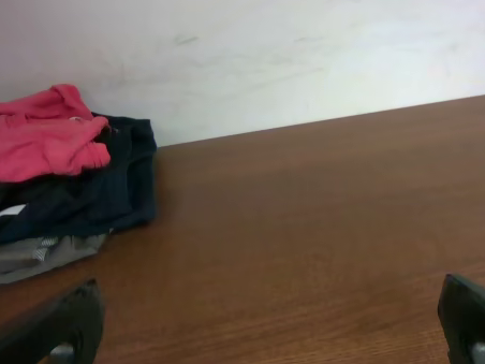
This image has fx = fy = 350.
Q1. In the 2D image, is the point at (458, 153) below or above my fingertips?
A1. Above

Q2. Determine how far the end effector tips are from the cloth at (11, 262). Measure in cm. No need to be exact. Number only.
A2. 37

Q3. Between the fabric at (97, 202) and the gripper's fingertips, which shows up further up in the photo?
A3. The fabric at (97, 202)

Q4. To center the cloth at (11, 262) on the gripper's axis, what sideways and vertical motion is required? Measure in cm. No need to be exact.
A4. 26 to the left, 16 down

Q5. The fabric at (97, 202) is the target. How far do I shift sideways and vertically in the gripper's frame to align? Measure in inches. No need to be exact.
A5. 8 to the left, 5 down

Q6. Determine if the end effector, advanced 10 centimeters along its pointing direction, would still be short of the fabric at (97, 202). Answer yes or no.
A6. Yes

